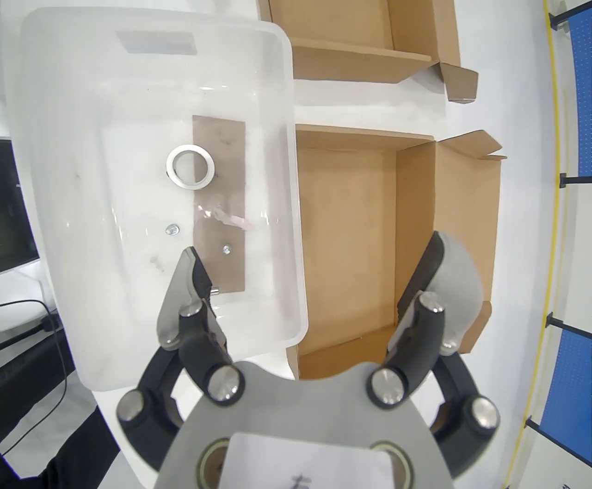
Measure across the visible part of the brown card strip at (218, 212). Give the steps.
Real size ~ 21.1 cm
Edge pixels: (218, 119), (218, 288)
Size in pixels = 288 - 119 = 169 px
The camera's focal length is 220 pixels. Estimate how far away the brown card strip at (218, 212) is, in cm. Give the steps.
Depth = focal length * real size / size in pixels = 220 * 21.1 / 169 = 27.5 cm
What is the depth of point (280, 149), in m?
0.23
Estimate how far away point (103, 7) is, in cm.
13.5
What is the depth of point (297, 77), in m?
0.28
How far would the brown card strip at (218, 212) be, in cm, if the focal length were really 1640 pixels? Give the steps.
Depth = focal length * real size / size in pixels = 1640 * 21.1 / 169 = 204.8 cm
